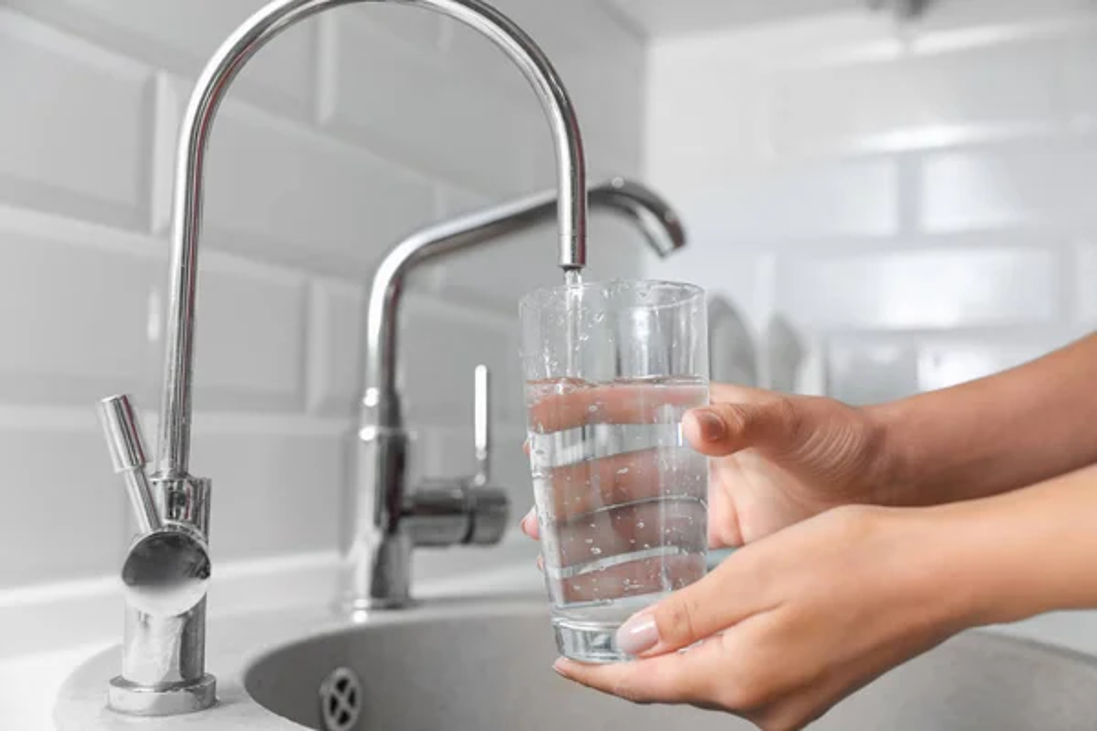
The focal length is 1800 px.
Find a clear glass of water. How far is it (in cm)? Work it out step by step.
Location: (613, 450)
Endpoints: (609, 658), (617, 282)
Size in pixels = √((617 − 609)² + (658 − 282)²) = 376 px
Physical size ≈ 14.8 cm
Depth = focal length × physical size ÷ size in pixels = 1800 × 14.8 ÷ 376 = 70.9 cm
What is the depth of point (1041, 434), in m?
0.877
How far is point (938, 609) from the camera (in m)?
0.654
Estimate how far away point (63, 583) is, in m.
0.839
